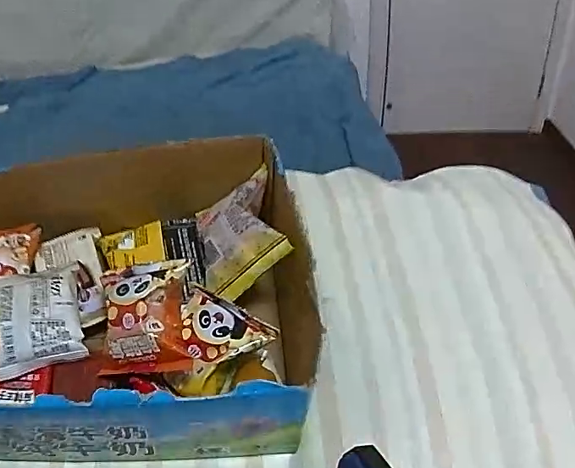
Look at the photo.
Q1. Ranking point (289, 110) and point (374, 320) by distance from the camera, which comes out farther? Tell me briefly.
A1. Comparing point (289, 110) with point (374, 320), the object at greater depth is point (289, 110).

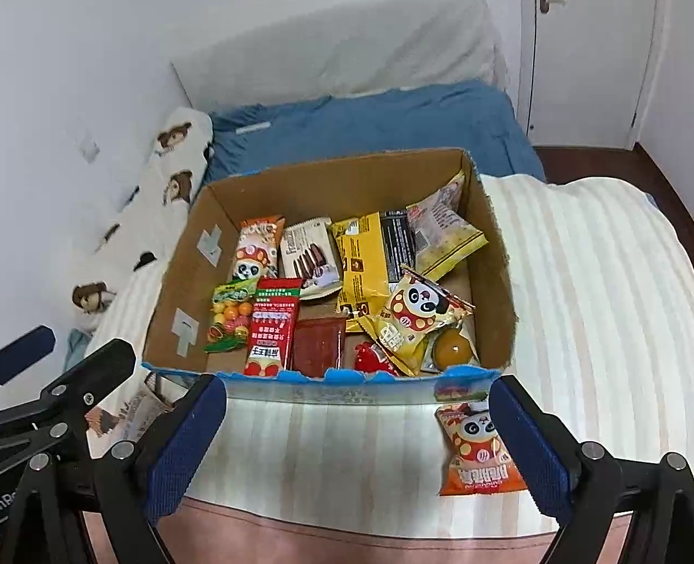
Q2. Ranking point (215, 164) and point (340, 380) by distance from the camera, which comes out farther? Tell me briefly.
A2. Comparing point (215, 164) with point (340, 380), the object at greater depth is point (215, 164).

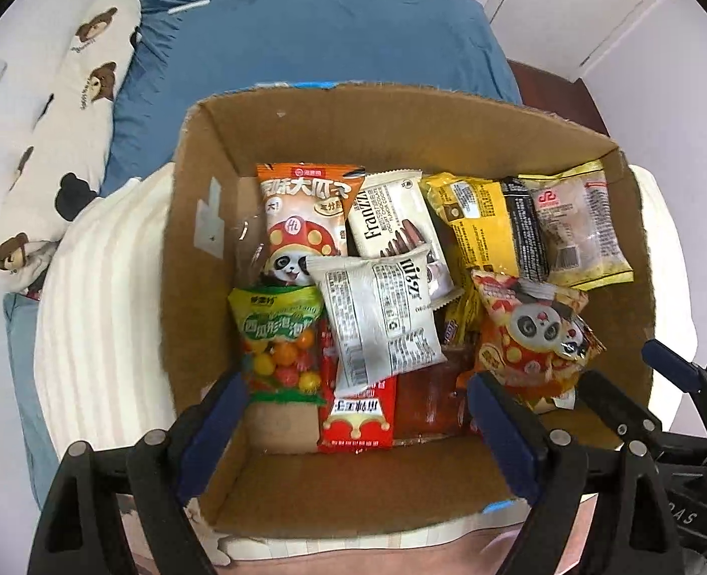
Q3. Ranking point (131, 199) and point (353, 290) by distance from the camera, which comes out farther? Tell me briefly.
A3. Comparing point (131, 199) with point (353, 290), the object at greater depth is point (131, 199).

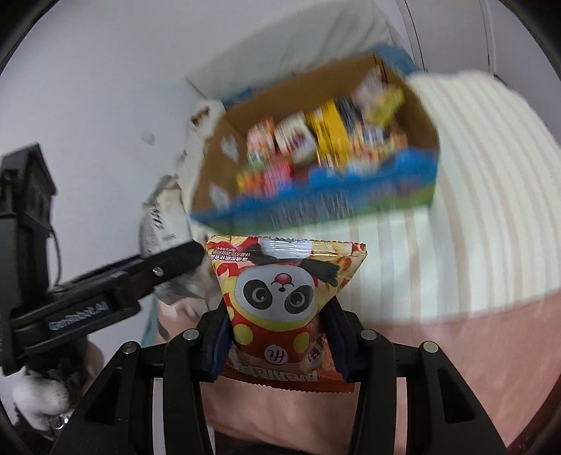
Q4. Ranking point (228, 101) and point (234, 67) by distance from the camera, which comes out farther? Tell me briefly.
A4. Comparing point (228, 101) with point (234, 67), the object at greater depth is point (228, 101).

